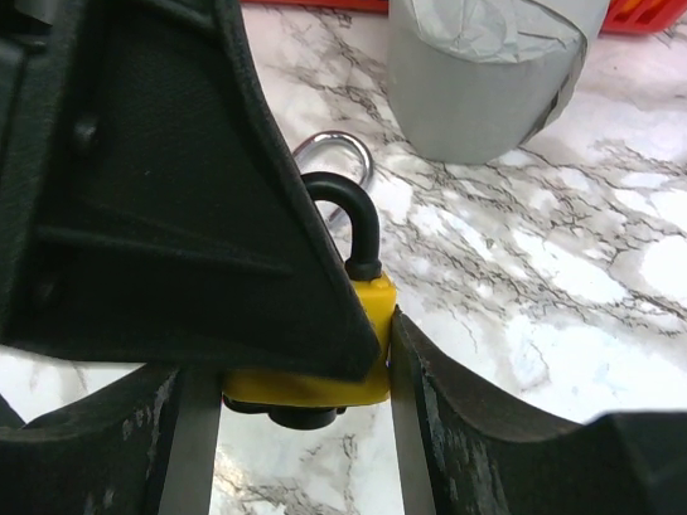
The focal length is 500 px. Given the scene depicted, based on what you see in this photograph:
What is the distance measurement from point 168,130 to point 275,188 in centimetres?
2.1

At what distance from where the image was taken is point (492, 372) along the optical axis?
0.961 feet

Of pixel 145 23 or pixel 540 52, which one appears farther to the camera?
pixel 540 52

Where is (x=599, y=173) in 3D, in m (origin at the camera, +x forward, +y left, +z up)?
(0.327, -0.167, 0.055)

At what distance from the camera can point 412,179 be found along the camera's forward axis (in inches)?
13.13

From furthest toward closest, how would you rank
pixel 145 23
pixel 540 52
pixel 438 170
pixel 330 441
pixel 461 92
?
pixel 438 170, pixel 330 441, pixel 461 92, pixel 540 52, pixel 145 23

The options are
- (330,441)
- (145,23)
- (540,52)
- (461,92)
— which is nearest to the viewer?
(145,23)

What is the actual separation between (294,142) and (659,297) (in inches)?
9.93

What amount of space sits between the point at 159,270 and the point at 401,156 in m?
0.27

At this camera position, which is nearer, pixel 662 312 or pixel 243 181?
pixel 243 181

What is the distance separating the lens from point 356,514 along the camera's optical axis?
271 millimetres

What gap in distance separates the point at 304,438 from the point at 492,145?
0.21 meters

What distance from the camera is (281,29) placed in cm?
37.8

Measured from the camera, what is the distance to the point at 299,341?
0.11 metres

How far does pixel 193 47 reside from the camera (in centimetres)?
7.9

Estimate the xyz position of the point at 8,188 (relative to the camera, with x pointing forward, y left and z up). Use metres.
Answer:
(0.069, 0.048, 0.010)

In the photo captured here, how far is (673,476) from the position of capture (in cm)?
3.2

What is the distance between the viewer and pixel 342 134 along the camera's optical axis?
0.34m

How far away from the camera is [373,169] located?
333 millimetres

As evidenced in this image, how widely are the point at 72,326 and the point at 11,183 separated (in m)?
0.03

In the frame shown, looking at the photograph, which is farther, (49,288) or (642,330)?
(642,330)

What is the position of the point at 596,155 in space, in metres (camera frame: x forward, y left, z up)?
(0.332, -0.168, 0.068)
